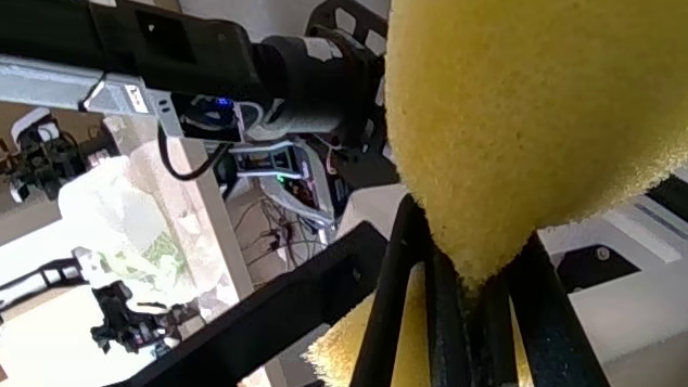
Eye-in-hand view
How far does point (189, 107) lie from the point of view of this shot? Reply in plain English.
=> From the viewpoint of this photo, point (189, 107) is 51.6 centimetres away.
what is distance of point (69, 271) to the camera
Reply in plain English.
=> The camera is separated from point (69, 271) by 233.5 centimetres.
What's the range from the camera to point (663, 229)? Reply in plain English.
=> Point (663, 229) sits 42.6 centimetres from the camera.
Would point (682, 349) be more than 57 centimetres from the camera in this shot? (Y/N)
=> N.
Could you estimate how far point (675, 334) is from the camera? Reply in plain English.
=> The camera sees point (675, 334) at a depth of 31.9 centimetres.
